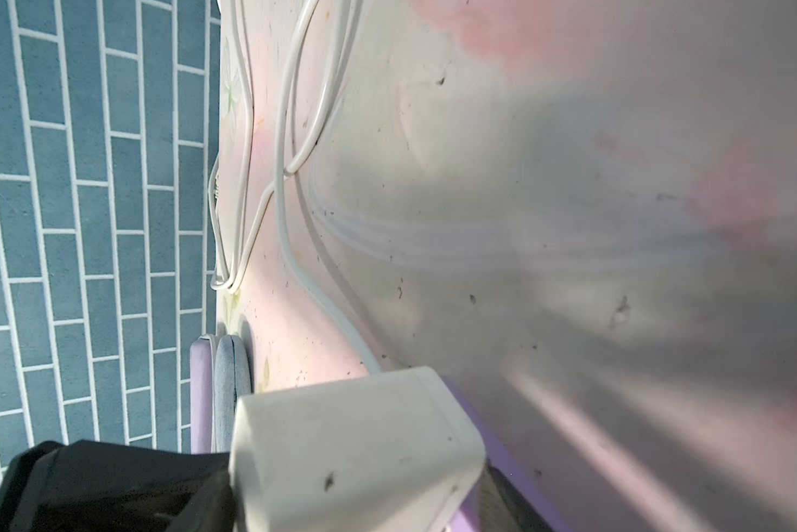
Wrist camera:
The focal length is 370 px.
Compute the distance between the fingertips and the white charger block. about 2.5 cm
